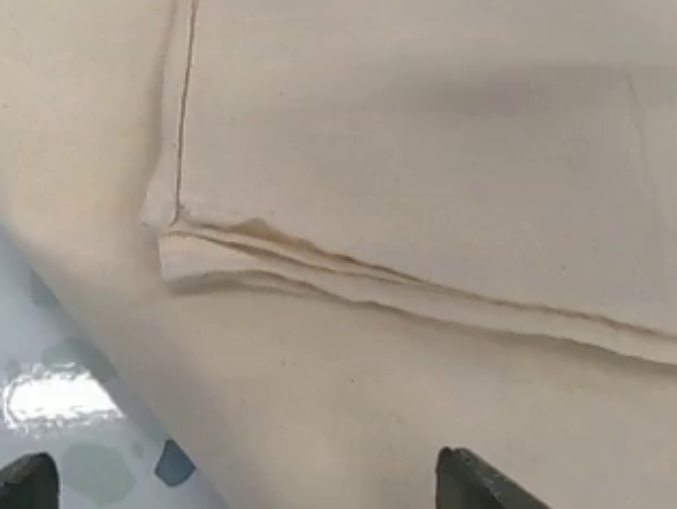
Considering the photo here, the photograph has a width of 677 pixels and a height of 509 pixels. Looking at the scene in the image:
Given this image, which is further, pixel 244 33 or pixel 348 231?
pixel 244 33

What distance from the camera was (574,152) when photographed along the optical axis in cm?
25.7

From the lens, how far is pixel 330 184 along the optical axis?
22.5 cm

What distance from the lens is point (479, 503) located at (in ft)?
0.390

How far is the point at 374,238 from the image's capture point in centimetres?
22.0

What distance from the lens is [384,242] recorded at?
220mm

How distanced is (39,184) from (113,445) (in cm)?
7.7

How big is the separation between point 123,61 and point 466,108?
100mm

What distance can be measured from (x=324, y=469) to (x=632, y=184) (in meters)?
0.129

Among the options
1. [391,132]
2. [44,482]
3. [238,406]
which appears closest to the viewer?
[44,482]

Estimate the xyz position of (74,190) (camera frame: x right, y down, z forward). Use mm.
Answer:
(-71, -17, 225)

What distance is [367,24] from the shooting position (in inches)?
10.16

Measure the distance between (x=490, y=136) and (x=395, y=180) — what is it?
0.115 feet

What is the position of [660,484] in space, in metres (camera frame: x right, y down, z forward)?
(0.091, 0.065, 0.238)

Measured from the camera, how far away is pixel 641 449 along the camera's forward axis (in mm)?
239

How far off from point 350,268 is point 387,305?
13 mm

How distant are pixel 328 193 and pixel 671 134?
12.0 centimetres

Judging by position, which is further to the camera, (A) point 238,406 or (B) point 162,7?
(B) point 162,7

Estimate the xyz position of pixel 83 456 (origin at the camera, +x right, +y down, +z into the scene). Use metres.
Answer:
(-0.073, 0.058, 0.234)

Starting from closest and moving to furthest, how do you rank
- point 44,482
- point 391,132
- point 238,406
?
point 44,482
point 238,406
point 391,132

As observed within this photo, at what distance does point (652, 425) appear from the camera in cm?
24.3

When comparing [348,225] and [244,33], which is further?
[244,33]

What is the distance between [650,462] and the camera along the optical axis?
0.239 metres
